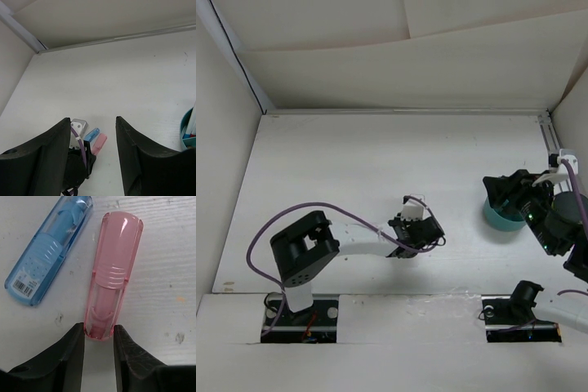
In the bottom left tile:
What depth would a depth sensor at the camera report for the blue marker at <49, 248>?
138mm
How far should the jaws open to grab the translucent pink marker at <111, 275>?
25mm
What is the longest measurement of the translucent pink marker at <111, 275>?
84mm
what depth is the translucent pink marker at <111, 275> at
136mm
